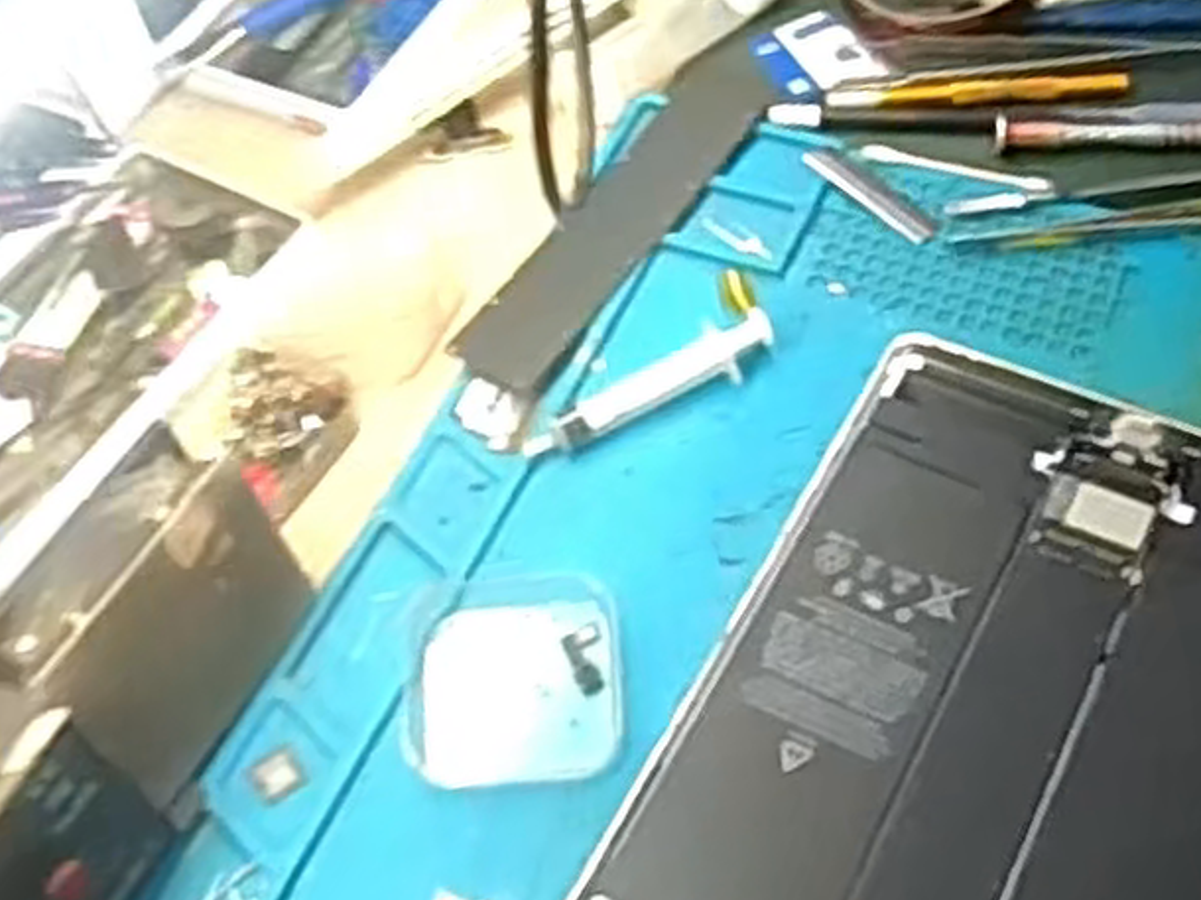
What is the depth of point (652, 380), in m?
0.49
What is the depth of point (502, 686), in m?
0.43
